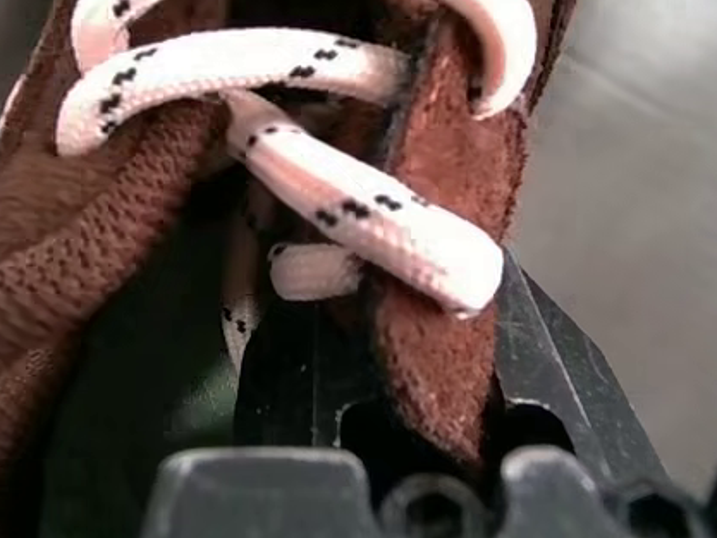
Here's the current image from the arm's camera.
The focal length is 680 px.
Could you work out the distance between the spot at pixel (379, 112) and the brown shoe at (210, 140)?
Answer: ~0.016 m
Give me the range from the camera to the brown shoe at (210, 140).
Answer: ~0.060 m
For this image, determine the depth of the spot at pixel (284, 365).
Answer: ~0.062 m
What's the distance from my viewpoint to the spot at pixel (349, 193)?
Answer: ~0.053 m
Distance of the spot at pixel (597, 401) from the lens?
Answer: ~0.062 m
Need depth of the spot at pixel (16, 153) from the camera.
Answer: ~0.063 m
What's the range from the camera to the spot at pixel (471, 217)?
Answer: ~0.060 m
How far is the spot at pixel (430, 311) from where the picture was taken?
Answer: ~0.057 m
